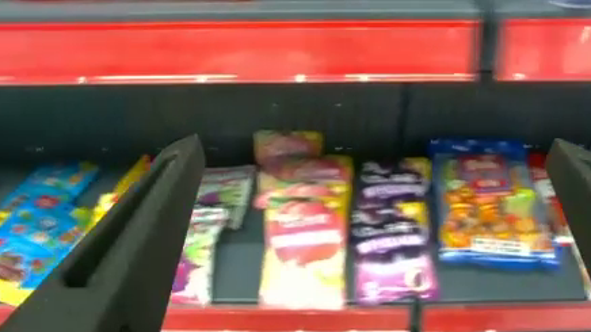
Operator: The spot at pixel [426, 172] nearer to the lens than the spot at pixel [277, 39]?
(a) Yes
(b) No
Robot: (b) No
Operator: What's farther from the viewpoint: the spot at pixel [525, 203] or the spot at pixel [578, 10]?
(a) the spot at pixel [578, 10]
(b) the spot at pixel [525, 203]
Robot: (b) the spot at pixel [525, 203]
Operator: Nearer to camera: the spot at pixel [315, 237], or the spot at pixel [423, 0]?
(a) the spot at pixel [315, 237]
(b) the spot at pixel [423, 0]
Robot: (b) the spot at pixel [423, 0]
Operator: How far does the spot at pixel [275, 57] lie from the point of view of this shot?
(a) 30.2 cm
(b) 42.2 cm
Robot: (a) 30.2 cm
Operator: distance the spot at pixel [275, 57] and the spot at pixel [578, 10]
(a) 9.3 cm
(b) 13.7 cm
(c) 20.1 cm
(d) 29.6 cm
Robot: (c) 20.1 cm
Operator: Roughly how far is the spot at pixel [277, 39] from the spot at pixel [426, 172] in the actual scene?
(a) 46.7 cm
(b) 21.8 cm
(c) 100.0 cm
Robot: (a) 46.7 cm
